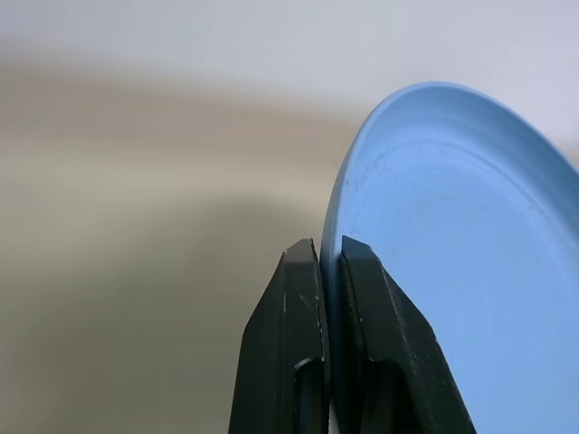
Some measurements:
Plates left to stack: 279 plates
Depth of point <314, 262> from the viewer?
8.0 centimeters.
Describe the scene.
A dark two-fingered gripper pinches the rim of a light blue plate, which is tilted up on the right side of the view. The background is very blurry, with a beige area below and a pale whitish area above.
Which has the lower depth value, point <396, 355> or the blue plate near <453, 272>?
Point <396, 355>.
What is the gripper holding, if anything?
The gripper is holding a blue plate by its rim.
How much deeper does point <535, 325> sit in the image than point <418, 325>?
8.7 centimeters.
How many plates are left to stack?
279 plates
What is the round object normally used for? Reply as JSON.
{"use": "serving or holding food"}
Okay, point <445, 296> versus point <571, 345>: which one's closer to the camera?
Point <445, 296>.
